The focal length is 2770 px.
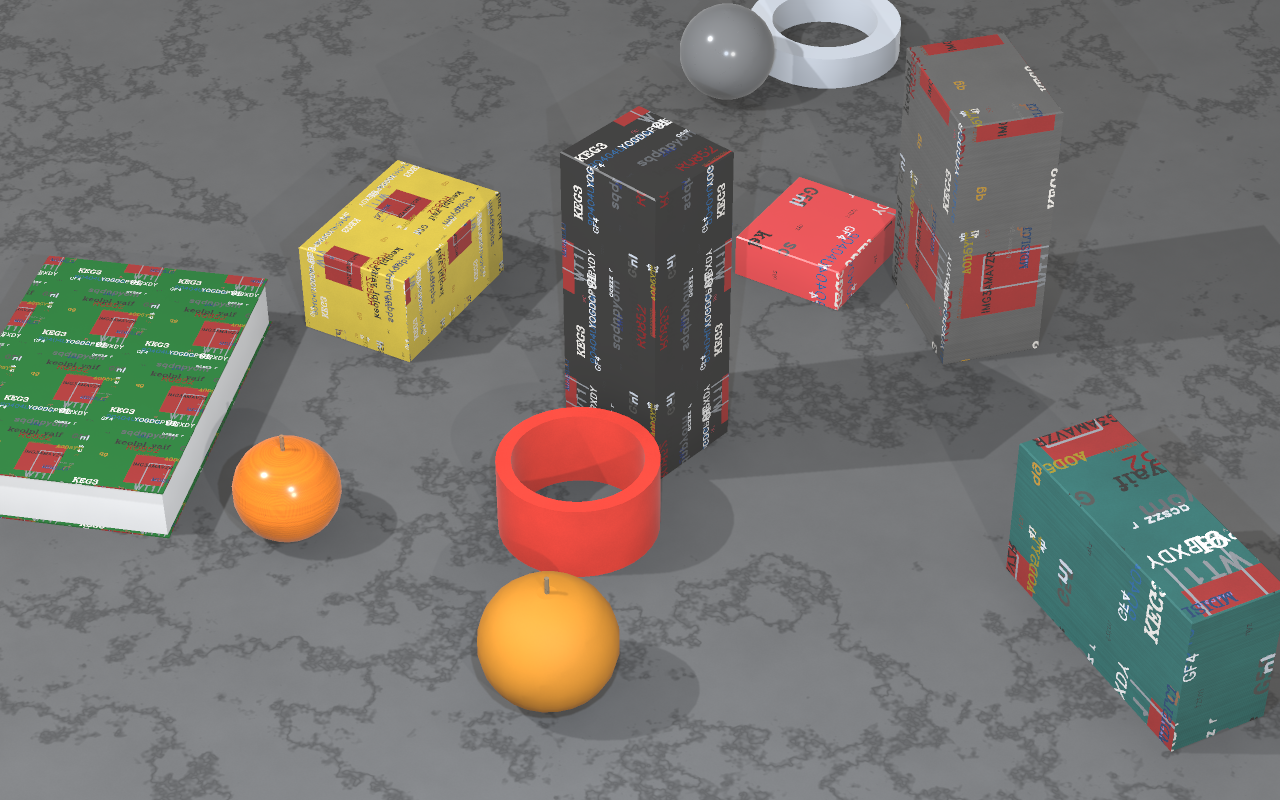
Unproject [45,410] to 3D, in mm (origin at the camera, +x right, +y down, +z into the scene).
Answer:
(-348, 6, 1623)

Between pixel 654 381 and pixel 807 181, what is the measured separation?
29.5 centimetres

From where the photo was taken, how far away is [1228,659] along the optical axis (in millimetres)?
1425

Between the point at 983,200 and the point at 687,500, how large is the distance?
0.251 metres

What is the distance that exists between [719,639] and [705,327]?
188 millimetres

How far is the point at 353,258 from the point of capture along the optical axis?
169.5 cm

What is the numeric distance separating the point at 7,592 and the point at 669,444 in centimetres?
38.6

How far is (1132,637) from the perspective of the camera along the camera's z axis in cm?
145.2

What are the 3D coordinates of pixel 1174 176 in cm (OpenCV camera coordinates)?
(36.2, -15.1, 187.5)

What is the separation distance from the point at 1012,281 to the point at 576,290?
0.923ft

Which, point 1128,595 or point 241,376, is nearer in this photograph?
point 1128,595

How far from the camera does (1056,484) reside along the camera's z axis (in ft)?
4.858

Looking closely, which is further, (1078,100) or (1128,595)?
(1078,100)

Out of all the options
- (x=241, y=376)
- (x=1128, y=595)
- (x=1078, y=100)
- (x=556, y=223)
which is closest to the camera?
(x=1128, y=595)

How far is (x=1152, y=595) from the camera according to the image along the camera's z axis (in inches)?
55.95

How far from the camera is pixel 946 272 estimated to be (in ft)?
5.491

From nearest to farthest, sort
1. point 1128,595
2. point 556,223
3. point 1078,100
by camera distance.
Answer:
point 1128,595 < point 556,223 < point 1078,100

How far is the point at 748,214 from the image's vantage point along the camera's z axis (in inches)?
72.46

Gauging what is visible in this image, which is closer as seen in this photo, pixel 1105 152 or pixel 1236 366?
pixel 1236 366

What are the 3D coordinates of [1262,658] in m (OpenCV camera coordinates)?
(0.323, 0.134, 1.439)

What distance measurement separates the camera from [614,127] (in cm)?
155.4

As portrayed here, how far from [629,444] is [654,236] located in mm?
139

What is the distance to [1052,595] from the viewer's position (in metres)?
1.521
